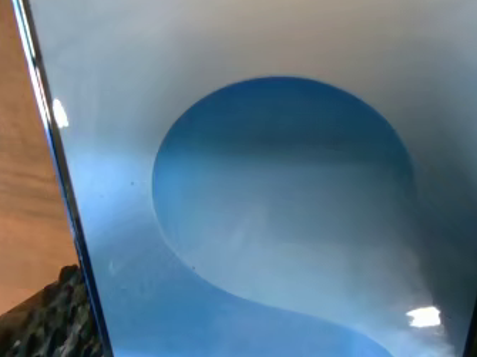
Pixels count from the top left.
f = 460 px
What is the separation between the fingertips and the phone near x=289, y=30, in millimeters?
approximately 56 mm
